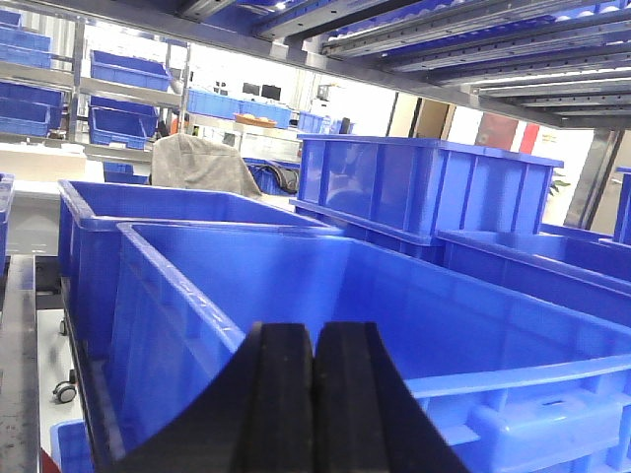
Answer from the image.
The camera's distance to the spot at (18, 373) comes out to 44.1 cm.
Measured from the camera, the open blue tub at (325, 306) is 65.0 cm away.
Between the spot at (34, 436) and the roller rack at (443, 48), the greater distance from the camera belongs to the roller rack at (443, 48).
The distance from the camera to the spot at (278, 432) is 8.0 cm.
From where the picture was taken, the spot at (524, 382) is about 21.4 cm away.
The spot at (297, 380) sits 9.3 cm from the camera.
From where the picture was taken, the spot at (463, 51) is about 90.6 cm away.
In this image, the depth of the spot at (465, 355) is roughly 45.5 cm.
